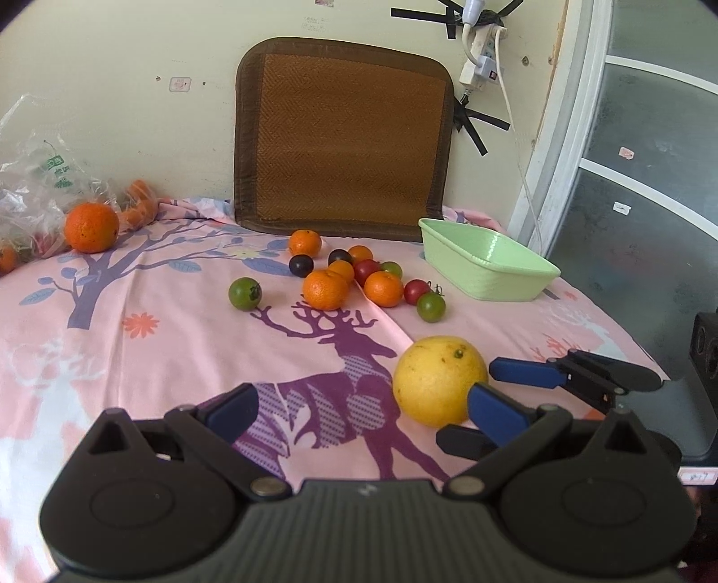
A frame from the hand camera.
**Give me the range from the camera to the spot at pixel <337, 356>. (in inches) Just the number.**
9.9

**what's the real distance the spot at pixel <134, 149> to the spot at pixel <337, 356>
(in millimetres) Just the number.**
462

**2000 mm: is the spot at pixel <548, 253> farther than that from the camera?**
no

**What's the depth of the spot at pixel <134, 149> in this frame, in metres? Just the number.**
0.383

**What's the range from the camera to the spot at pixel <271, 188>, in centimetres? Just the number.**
50.4

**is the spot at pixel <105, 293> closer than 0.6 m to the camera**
yes

